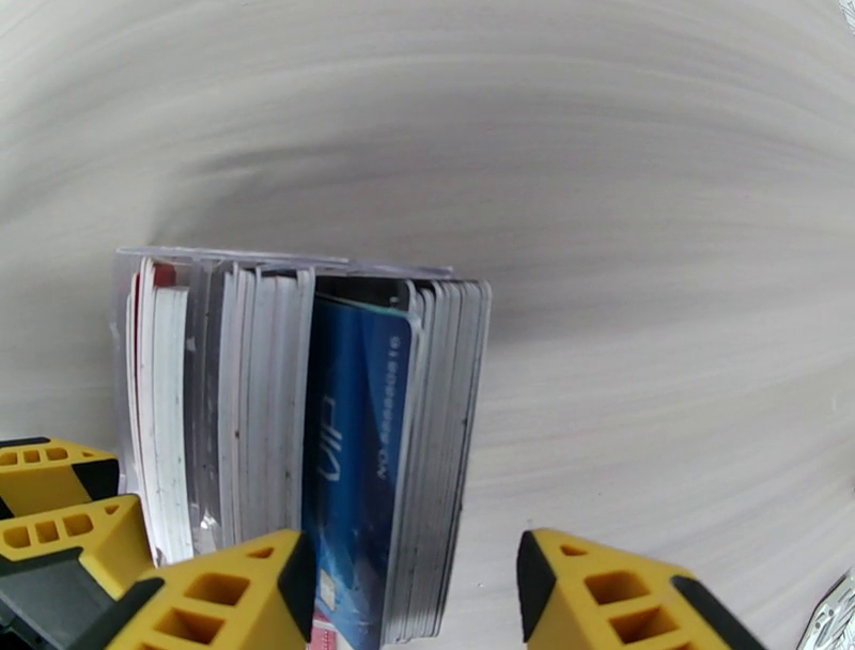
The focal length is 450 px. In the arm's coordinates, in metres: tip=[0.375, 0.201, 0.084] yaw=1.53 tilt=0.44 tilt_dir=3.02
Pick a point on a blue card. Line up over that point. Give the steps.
Blue card: at (359, 449)
Going straight down, the gripper lands at: (434, 554)
Error right in the image: about -0.015 m
Error up in the image: about 0.024 m
Image right, in the arm's axes = (cos(yaw), sin(yaw)) = (cos(1.53), sin(1.53)) = (0.041, 0.999)
Image up, in the arm's axes = (-sin(yaw), cos(yaw)) = (-0.999, 0.041)
Move = error right * image right + error up * image up = -0.015 * (0.041, 0.999) + 0.024 * (-0.999, 0.041) = (-0.025, -0.014) m
Goal = tip + move = (0.375, 0.201) + (-0.025, -0.014) = (0.350, 0.187) m
Distance to move = sqrt((-0.025)^2 + (-0.014)^2) = 0.029 m
Lined up already (within 0.02 m)? 0.029 >= 0.02, so no
